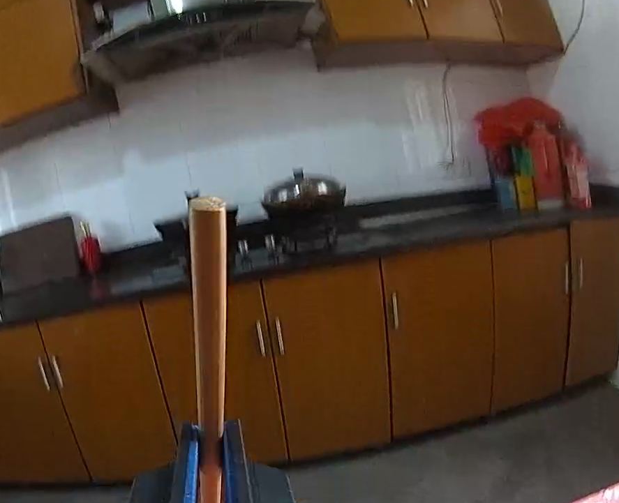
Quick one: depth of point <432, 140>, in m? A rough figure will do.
1.9
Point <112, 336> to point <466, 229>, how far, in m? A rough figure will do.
1.2
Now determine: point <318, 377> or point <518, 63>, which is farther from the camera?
point <518, 63>
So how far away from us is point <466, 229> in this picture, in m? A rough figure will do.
1.4
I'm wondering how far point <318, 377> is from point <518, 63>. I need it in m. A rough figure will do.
1.8
